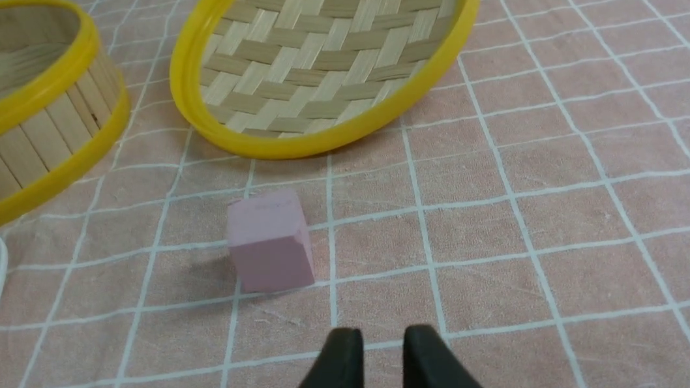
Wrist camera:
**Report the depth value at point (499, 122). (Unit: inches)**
About 14.1 inches.

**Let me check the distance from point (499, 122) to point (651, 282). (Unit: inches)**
It comes to 5.5 inches.

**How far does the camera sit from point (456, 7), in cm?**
Estimated at 37.5 centimetres.

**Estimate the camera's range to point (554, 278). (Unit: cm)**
26.3 centimetres, roughly.

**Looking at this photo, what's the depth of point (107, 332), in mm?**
Point (107, 332) sits about 283 millimetres away.

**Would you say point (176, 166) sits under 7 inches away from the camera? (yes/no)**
No

